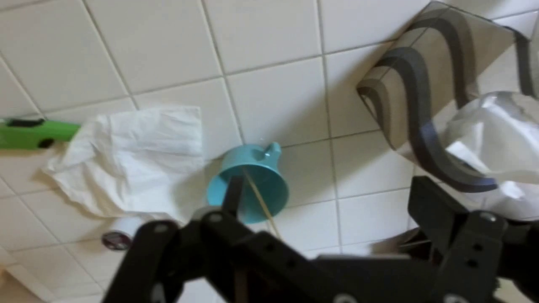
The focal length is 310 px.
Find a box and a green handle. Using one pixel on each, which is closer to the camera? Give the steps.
Box: pixel (442, 80), depth: about 24.6 cm
Green handle: pixel (25, 135), depth: about 35.8 cm
Comparison: 24.6 < 35.8
Closer: box
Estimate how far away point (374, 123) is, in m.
0.388
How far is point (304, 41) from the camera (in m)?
0.327
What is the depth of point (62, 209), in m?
0.457
